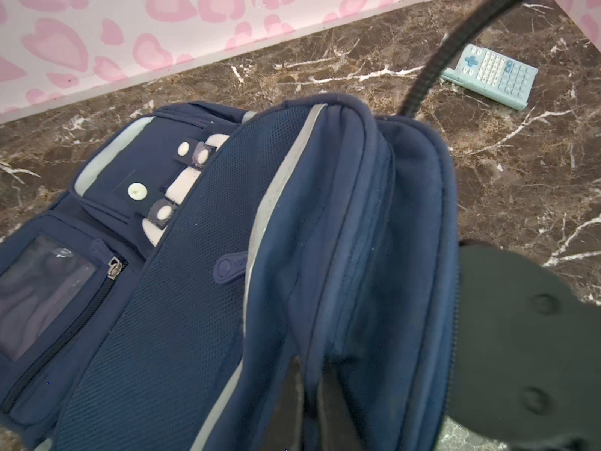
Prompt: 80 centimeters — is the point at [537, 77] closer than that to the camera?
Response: Yes.

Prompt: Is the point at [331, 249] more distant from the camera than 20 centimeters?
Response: No.

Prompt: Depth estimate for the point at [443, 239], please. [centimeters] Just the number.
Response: 8.2

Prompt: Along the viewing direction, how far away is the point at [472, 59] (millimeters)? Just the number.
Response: 415

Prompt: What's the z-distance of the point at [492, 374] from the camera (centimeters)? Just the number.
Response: 7.2

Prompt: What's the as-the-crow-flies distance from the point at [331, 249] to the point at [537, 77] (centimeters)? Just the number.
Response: 57.8

